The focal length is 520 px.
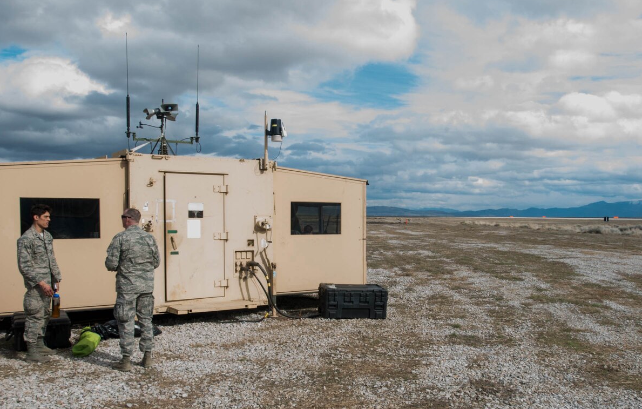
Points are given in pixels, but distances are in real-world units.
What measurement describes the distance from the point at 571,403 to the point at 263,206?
23.6 feet

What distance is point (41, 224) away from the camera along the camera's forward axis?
8.40 m

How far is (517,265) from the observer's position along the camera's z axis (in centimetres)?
2061

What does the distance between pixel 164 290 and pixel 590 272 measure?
14938 mm

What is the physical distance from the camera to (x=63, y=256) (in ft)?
32.8

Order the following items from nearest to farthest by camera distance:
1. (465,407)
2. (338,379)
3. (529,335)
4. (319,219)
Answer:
(465,407), (338,379), (529,335), (319,219)

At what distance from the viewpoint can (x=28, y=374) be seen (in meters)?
7.84

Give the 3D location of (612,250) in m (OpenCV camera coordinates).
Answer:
(16.05, 2.55, 27.18)

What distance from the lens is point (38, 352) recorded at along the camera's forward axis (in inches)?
335

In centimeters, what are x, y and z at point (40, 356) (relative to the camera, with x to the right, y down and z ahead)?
(-419, 231, 849)

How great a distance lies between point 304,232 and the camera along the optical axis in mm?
12156

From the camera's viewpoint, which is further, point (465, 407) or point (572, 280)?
point (572, 280)

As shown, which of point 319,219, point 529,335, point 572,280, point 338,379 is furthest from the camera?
point 572,280

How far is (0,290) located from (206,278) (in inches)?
134

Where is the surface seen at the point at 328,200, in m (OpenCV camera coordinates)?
(0.22, -0.08, 12.43)

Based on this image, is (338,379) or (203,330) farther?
(203,330)

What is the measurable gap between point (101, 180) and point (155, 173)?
0.93 meters

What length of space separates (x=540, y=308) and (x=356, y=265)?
456cm

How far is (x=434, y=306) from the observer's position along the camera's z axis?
12.8 m

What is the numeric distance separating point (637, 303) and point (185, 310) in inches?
425

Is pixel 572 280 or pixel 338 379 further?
pixel 572 280

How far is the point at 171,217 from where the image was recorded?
1065cm

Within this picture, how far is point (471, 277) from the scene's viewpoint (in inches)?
680
